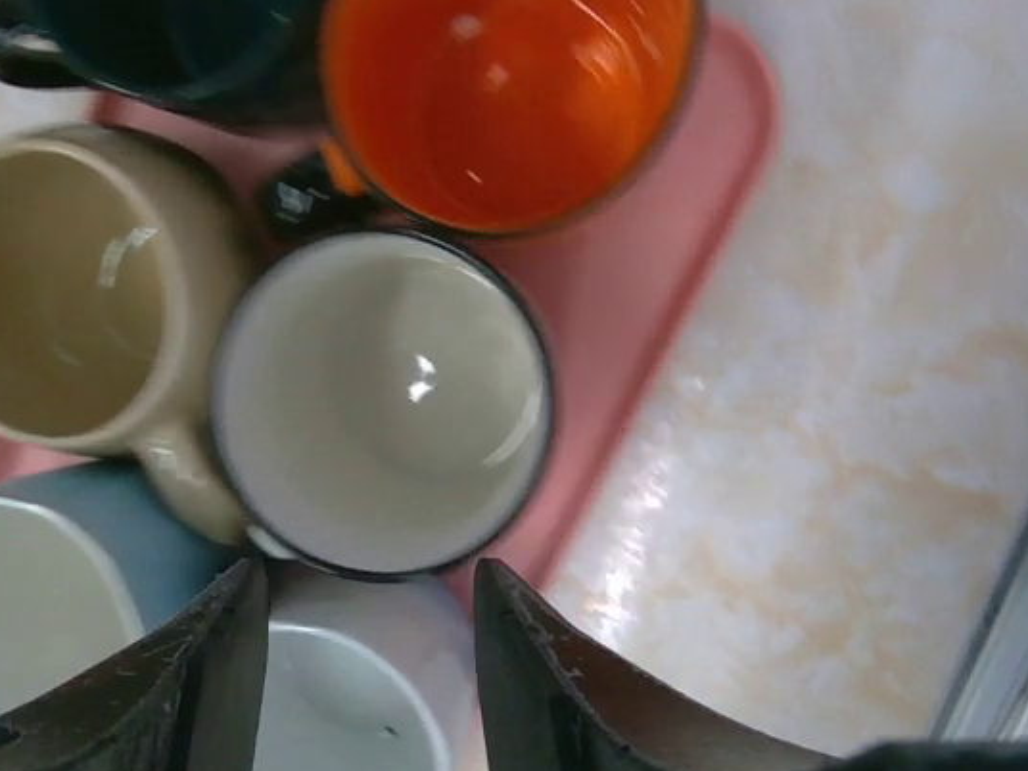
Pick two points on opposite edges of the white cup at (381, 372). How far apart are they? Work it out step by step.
Physical size: about 8.5 cm
Endpoints: (381, 231), (381, 578)
Size in pixels = 578 - 231 = 347 px
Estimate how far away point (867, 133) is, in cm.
25.5
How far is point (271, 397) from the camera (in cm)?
21.6
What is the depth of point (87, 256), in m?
0.258
